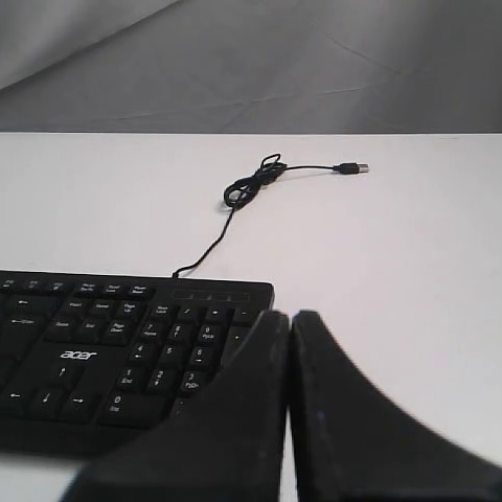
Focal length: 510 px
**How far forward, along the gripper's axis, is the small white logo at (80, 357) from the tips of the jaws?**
Approximately 15.6 cm

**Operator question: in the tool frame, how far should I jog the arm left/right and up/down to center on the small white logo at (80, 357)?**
11.6 cm left, 9.9 cm down

